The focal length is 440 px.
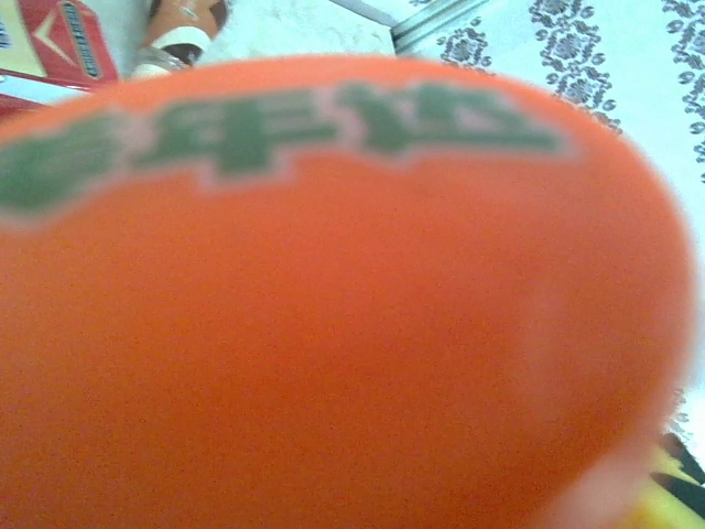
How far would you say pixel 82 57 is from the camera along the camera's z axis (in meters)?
0.212

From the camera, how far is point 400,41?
667mm

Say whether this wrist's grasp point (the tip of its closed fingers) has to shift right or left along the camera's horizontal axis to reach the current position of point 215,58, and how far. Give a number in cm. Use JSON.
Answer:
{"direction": "left", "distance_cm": 11.0}

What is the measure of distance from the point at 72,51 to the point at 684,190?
62.2cm

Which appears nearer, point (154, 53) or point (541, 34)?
point (154, 53)

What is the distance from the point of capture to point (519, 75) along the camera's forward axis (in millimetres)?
600

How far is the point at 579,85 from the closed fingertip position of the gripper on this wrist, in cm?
62.0

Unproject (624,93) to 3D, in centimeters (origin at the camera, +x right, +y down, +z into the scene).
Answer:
(34.7, -21.7, 53.3)

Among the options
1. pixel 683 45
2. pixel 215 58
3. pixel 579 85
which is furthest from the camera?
pixel 579 85

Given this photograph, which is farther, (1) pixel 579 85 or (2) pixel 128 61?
(1) pixel 579 85

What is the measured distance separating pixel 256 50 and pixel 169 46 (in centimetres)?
13.2

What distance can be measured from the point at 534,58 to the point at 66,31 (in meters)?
0.570

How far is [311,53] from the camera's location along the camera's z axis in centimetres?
46.7

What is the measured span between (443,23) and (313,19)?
25.2cm

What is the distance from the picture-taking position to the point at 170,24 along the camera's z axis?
286 millimetres

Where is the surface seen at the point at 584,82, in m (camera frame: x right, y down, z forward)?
(0.310, -0.241, 0.555)

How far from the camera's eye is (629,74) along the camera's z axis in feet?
1.726

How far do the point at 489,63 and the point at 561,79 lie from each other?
103 millimetres

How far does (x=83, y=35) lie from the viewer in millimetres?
214

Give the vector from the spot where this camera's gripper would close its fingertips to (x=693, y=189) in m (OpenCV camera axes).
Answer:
(0.414, -0.128, 0.416)

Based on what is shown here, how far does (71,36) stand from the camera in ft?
0.687

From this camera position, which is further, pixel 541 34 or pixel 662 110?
pixel 541 34

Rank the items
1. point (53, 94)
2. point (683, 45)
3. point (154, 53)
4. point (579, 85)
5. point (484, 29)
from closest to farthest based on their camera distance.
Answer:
point (53, 94), point (154, 53), point (683, 45), point (579, 85), point (484, 29)

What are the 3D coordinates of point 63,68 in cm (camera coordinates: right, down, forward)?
(-13.5, -9.5, 20.5)

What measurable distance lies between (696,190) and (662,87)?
12.8 centimetres

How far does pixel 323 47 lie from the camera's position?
48.8cm
